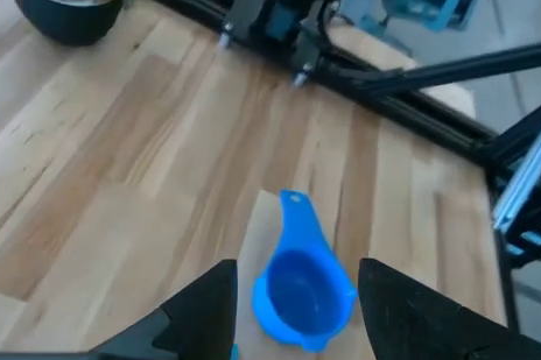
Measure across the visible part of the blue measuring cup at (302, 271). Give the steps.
Actual span ≈ 6.8 cm
Edge pixels: (269, 262), (350, 284)
Span in pixels = √((350 − 269)² + (284 − 262)²) = 84 px
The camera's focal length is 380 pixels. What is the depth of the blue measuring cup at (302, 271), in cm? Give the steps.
Depth = focal length × actual span / span in pixels = 380 × 6.8 / 84 = 30.8 cm
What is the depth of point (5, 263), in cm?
26.4
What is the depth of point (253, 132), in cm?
41.8
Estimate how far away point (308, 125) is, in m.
0.460
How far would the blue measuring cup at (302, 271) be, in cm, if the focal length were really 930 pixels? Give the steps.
Depth = focal length × actual span / span in pixels = 930 × 6.8 / 84 = 75.3 cm
